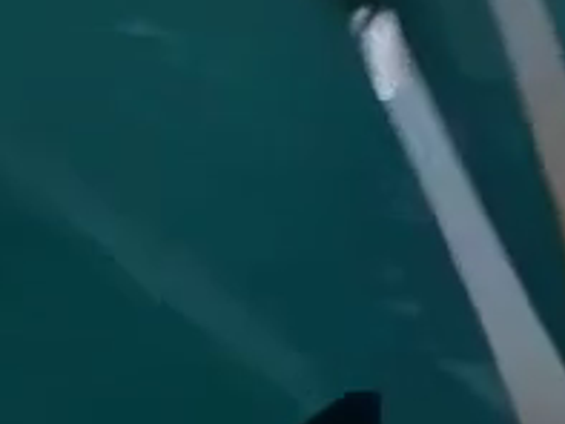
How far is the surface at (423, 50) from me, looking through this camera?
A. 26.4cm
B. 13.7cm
B
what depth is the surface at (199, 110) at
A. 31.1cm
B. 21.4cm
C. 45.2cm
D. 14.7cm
D
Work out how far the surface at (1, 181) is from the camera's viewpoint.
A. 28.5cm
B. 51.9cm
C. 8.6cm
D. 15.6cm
D
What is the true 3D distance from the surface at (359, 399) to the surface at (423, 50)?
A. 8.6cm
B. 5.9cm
B
